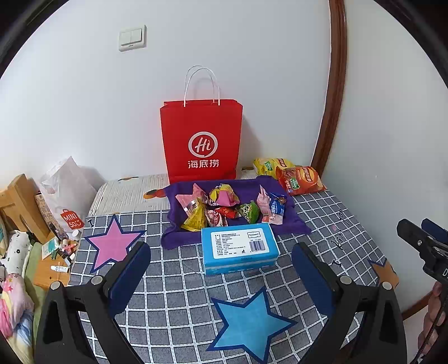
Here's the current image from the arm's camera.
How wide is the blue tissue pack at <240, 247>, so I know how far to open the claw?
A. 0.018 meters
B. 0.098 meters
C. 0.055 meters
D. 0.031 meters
B

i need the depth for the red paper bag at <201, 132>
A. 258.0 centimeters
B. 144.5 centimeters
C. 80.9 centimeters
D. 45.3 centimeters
D

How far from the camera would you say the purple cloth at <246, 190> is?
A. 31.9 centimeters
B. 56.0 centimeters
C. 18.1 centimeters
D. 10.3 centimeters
B

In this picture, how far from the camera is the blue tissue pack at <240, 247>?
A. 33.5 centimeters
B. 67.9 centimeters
A

